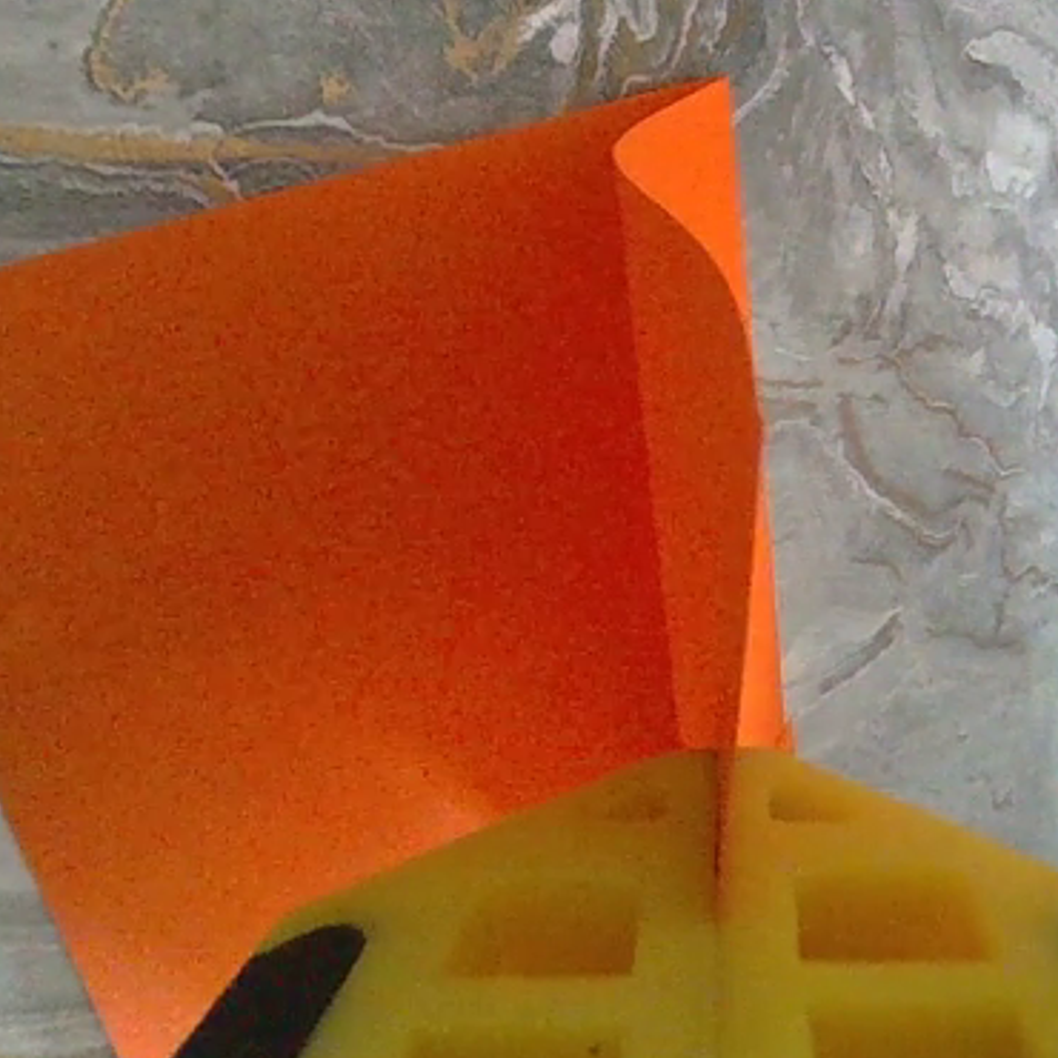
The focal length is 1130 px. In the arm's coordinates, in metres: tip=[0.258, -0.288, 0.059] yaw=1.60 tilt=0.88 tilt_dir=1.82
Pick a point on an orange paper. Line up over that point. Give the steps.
Orange paper: at (318, 518)
Going straight down, the gripper lands at: (447, 673)
Gap right in the image ≈ -0.011 m
Gap up in the image ≈ 0.019 m
Image right, in the arm's axes = (cos(yaw), sin(yaw)) = (cos(1.60), sin(1.60)) = (-0.029, 1.000)
Image up, in the arm's axes = (-sin(yaw), cos(yaw)) = (-1.000, -0.029)
Move = gap right * image right + gap up * image up = -0.011 * (-0.029, 1.000) + 0.019 * (-1.000, -0.029) = (-0.019, -0.012) m
Goal = tip + move = (0.258, -0.288) + (-0.019, -0.012) = (0.239, -0.300) m
Distance to move = sqrt((-0.019)^2 + (-0.012)^2) = 0.022 m
Already lined up (within 0.02 m)? 0.022 >= 0.02, so no
